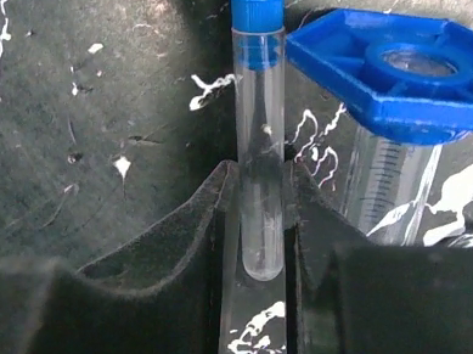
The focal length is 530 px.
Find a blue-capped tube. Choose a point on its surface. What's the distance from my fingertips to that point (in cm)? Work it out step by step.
Where the fingertips would meet: pixel (260, 173), depth ≈ 14.9 cm
Blue-capped tube: pixel (255, 1), depth ≈ 12.1 cm
Forward = object depth - fingertip depth = 12.1 - 14.9 = -2.8 cm
Right of the fingertips ≈ 0.1 cm
Down from the fingertips ≈ -4.3 cm
Distance = sqrt(forward^2 + right^2 + down^2) = sqrt((-2.8)^2 + 0.1^2 + (-4.3)^2) = 5.1 cm
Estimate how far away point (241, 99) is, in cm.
13.3
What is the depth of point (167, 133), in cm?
14.7
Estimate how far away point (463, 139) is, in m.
0.15
